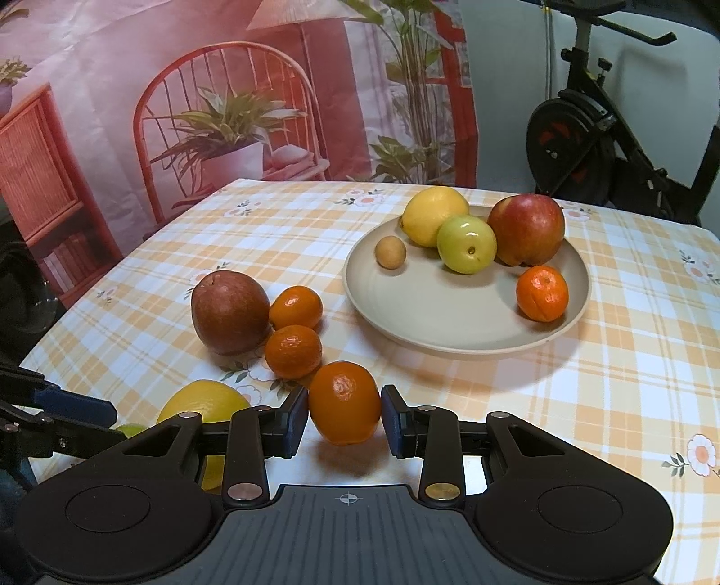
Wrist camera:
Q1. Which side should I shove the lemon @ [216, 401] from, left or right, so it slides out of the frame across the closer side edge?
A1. right

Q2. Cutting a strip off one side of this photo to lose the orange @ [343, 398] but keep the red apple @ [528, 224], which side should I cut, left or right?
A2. left

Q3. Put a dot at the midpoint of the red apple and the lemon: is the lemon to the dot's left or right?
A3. left

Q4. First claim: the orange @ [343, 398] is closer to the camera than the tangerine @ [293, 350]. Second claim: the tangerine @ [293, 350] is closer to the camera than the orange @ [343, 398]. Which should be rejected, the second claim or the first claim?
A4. the second claim

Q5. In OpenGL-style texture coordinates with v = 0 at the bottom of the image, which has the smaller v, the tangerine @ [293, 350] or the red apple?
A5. the tangerine

